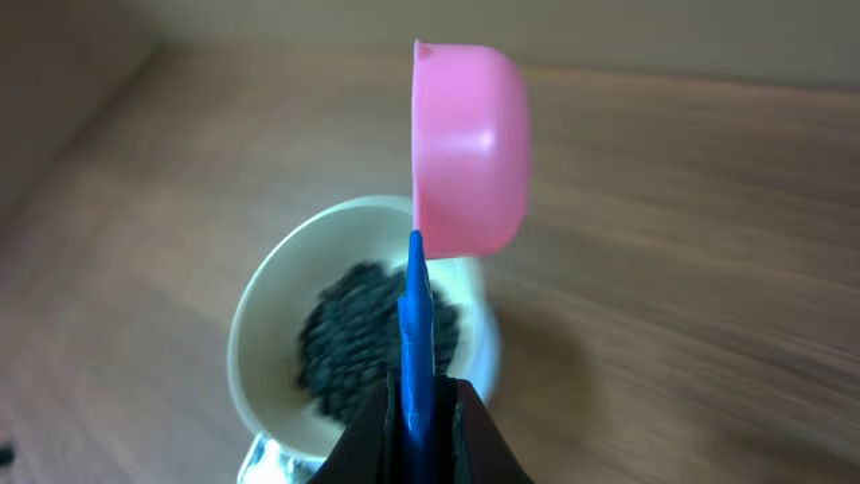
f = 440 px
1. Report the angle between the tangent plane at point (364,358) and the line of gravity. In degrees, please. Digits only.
76
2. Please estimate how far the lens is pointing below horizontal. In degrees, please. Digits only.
55
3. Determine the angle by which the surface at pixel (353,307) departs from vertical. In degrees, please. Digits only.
74
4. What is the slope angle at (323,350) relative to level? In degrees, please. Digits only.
17
